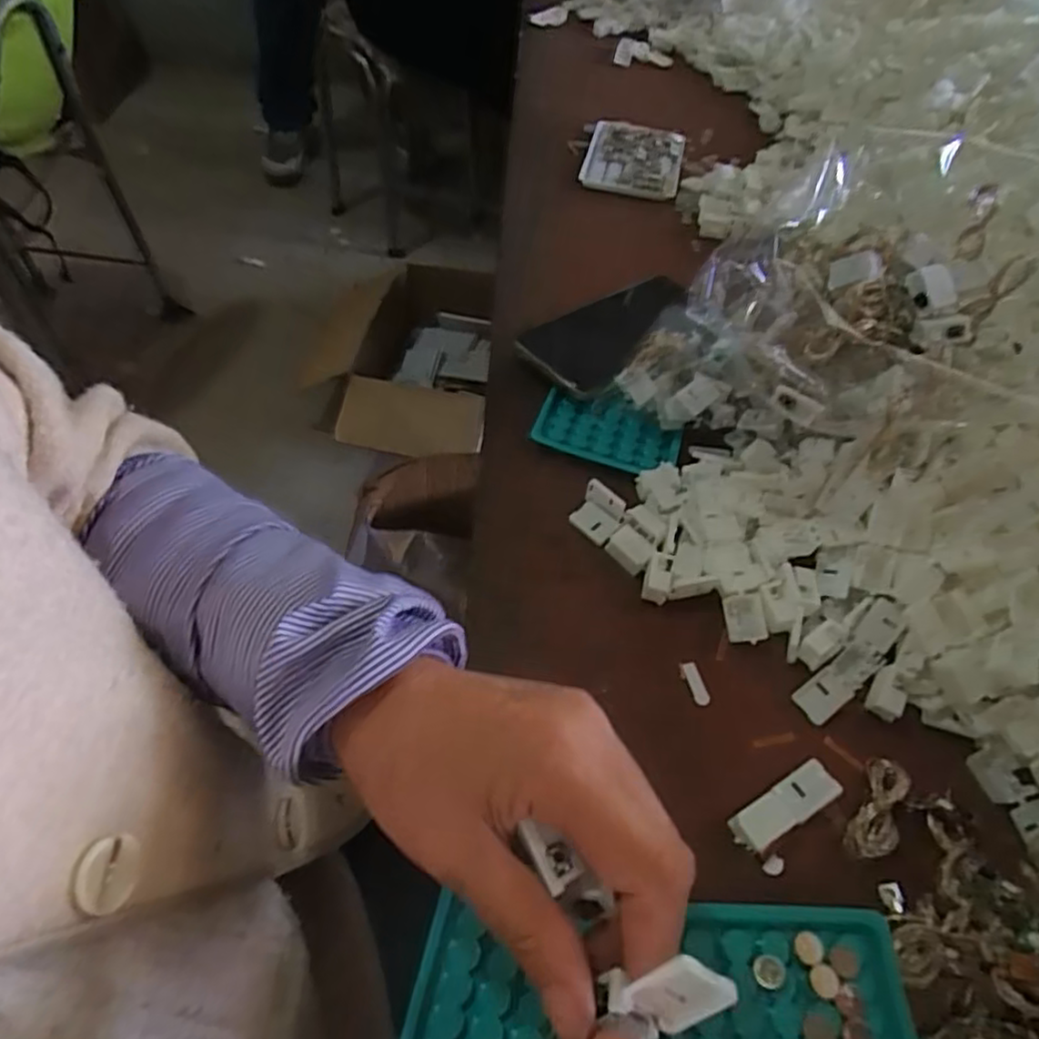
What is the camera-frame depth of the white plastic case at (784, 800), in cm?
32.2
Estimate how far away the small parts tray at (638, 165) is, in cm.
69.6
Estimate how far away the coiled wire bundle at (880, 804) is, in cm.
32.7
